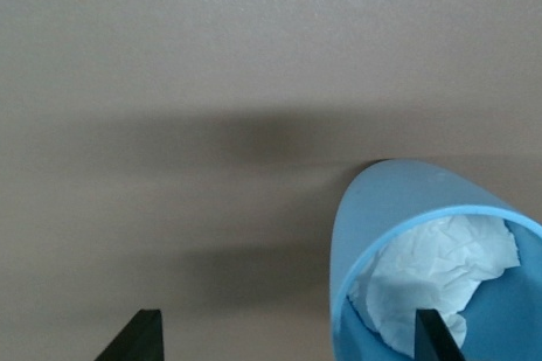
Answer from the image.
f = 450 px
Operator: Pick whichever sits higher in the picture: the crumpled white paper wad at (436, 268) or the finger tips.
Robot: the crumpled white paper wad at (436, 268)
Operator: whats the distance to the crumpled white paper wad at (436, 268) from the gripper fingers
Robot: 6.3 centimetres
